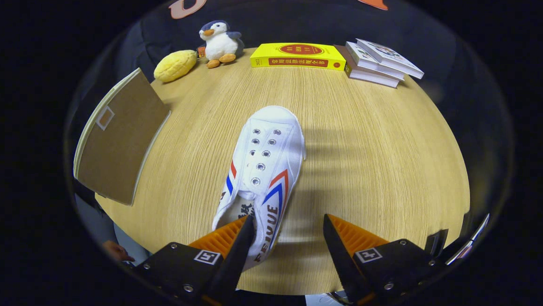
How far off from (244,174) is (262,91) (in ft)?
0.770

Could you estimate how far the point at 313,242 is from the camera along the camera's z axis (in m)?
0.156

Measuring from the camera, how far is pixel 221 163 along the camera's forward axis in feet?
0.751

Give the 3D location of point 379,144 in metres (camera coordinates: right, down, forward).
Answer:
(0.182, -0.019, 0.216)

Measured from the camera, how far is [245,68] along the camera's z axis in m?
0.381

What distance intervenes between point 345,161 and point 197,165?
0.763 ft

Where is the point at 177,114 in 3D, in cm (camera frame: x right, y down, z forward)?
(-23.0, -10.6, 31.1)

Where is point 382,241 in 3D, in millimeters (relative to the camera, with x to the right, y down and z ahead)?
(78, 74, 70)

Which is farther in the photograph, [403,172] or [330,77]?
[330,77]

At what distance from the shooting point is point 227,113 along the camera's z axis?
28.6 centimetres

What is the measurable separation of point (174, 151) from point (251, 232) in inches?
8.91

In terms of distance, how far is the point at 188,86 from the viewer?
37.9cm

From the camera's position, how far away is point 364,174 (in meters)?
0.192

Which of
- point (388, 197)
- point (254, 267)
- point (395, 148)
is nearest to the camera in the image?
point (254, 267)

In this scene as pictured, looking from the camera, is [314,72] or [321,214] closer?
[321,214]

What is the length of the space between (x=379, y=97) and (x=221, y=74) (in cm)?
43.0

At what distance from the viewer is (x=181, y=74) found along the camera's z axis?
16.10 inches

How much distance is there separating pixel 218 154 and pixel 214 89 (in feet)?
0.727

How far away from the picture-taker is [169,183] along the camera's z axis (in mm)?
219

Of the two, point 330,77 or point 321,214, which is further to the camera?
point 330,77

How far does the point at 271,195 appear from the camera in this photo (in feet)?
0.472

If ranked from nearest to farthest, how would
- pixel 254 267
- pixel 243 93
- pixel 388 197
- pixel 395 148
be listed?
pixel 254 267
pixel 388 197
pixel 395 148
pixel 243 93

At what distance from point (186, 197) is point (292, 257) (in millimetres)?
181
